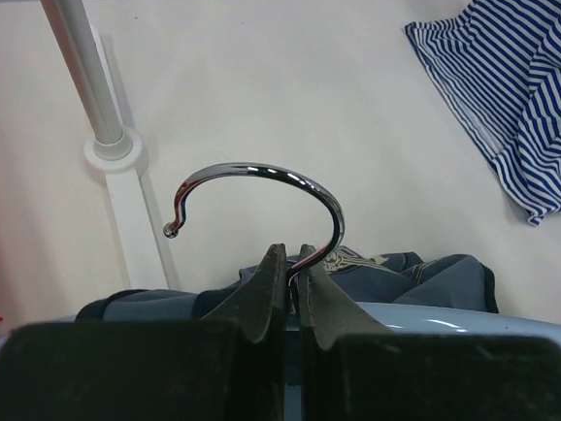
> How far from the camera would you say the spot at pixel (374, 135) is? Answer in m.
0.457 meters
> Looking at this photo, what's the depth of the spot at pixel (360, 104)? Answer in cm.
47.7 centimeters
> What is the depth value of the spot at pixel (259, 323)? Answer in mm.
75 millimeters
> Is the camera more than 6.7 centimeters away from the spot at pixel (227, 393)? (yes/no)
no
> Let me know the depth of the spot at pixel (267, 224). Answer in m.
0.386 meters
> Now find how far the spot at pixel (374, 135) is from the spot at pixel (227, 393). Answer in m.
0.451 meters
